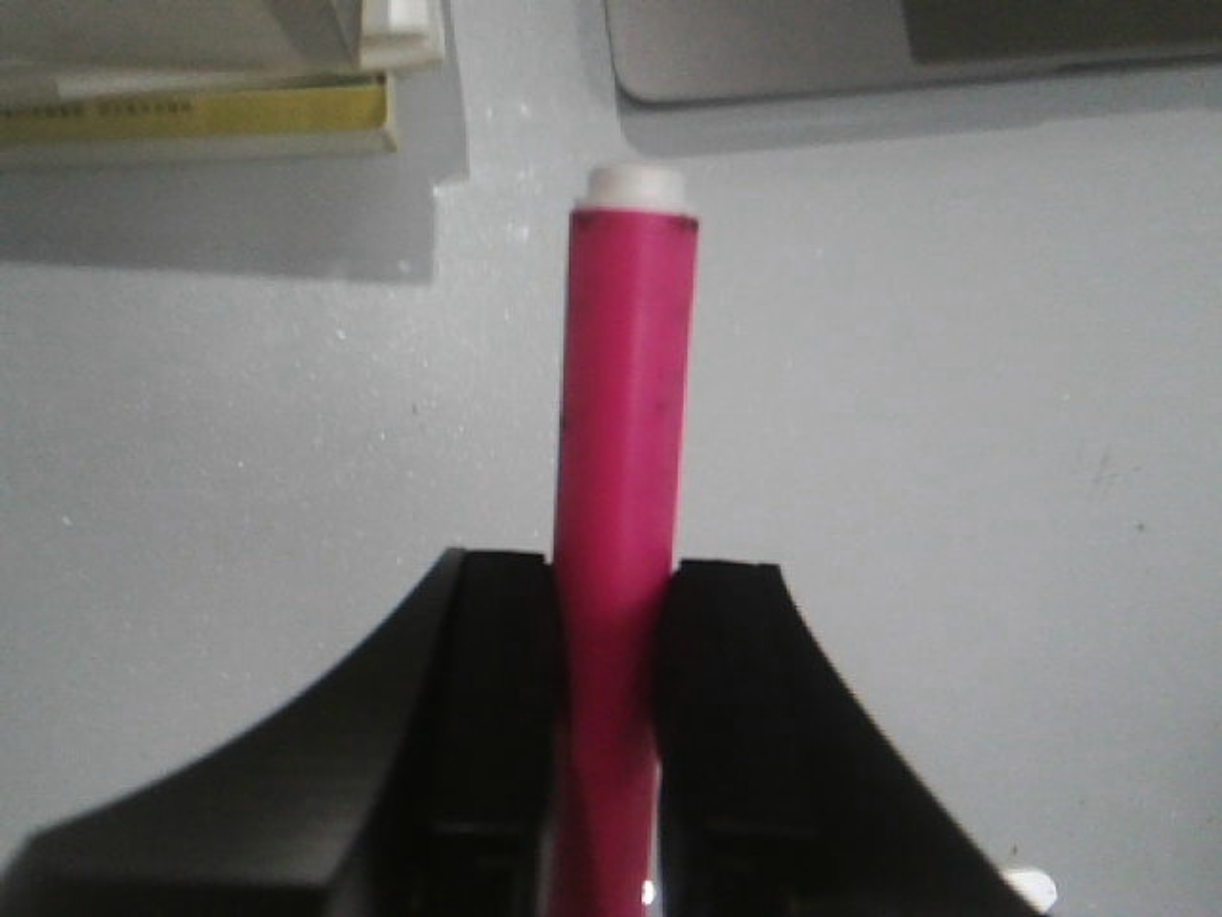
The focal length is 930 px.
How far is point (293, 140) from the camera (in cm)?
24.8
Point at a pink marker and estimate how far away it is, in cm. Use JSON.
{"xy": [631, 230], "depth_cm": 9.8}
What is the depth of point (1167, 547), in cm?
25.7
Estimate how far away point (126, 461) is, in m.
0.241
